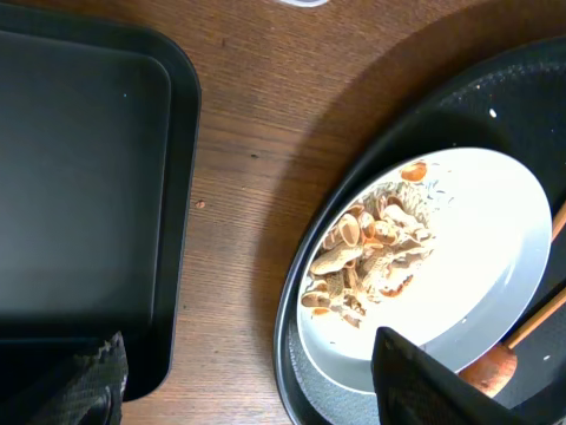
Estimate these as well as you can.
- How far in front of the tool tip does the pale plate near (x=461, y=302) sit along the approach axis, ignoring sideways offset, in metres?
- 0.162 metres
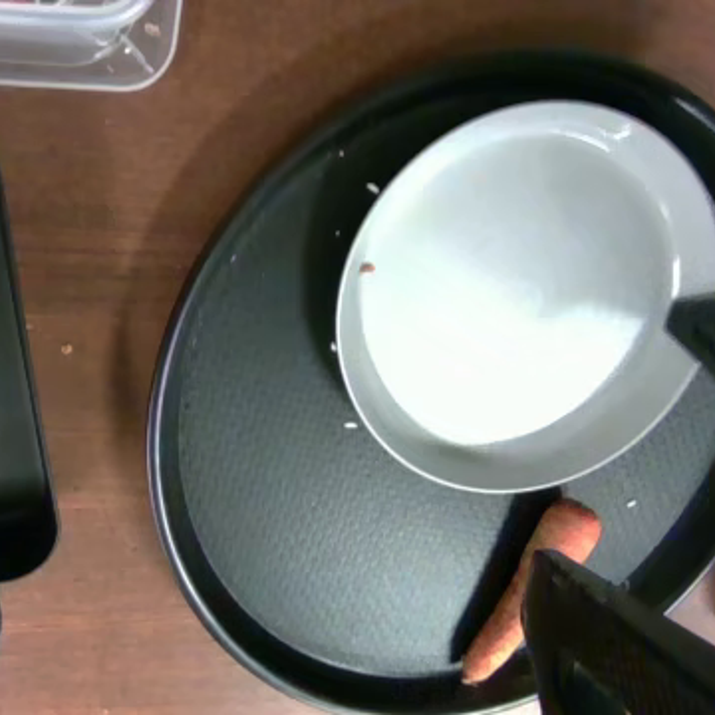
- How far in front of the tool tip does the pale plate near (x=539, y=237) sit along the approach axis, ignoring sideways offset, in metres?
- 0.246 metres
